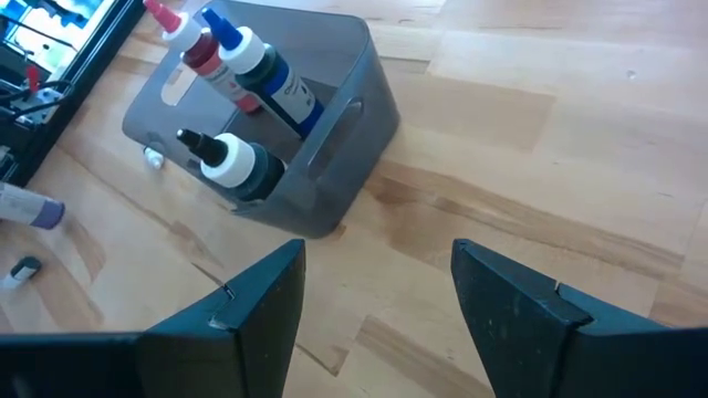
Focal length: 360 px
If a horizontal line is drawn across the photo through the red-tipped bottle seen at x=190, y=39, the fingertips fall below it.
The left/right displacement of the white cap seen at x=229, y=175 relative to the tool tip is 7.7 cm left.
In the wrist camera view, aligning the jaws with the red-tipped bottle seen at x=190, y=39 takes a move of 13.7 cm left and 7.3 cm up.
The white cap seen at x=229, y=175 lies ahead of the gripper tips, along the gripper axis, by 8.9 cm.
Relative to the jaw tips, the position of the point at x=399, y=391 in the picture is lower.
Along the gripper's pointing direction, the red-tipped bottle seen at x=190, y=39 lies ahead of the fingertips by 20.6 cm.
